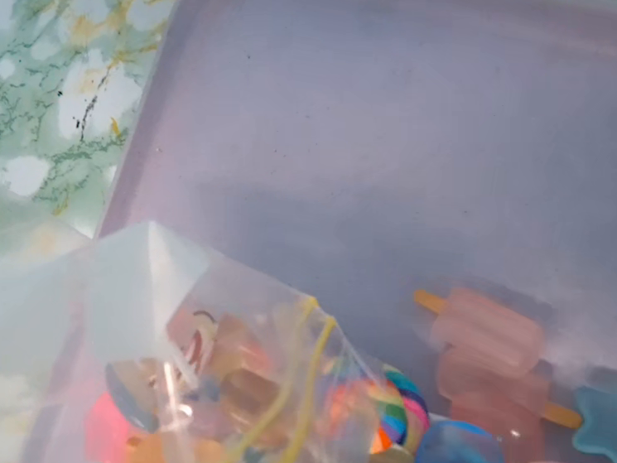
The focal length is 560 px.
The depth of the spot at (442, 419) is 17.1 cm.
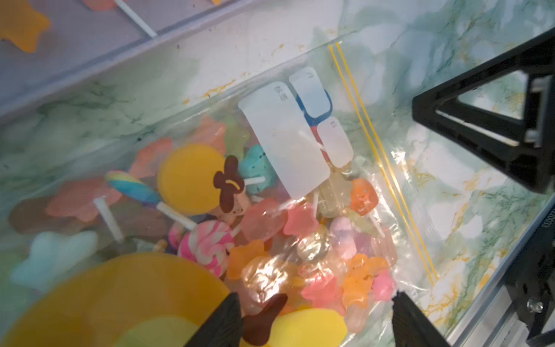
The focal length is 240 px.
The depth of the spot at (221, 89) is 13.8 cm.
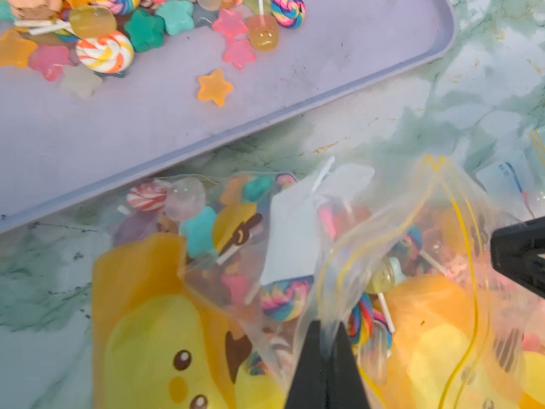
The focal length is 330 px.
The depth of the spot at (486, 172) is 21.9 cm.
